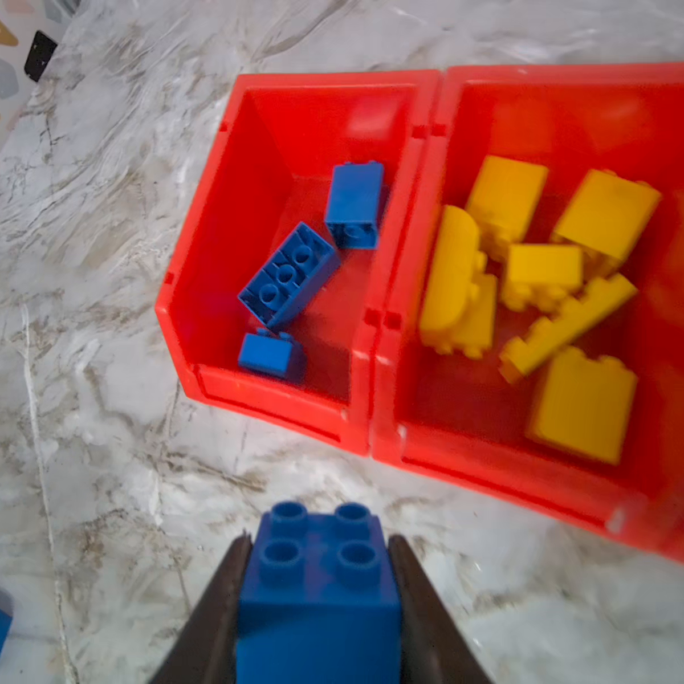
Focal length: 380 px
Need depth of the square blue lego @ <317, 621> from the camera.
Estimated at 7.1 centimeters.
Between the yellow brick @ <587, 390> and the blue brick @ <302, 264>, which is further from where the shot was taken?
Farther: the blue brick
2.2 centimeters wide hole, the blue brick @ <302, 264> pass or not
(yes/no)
No.
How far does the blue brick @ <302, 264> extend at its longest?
That's around 6.4 centimeters.
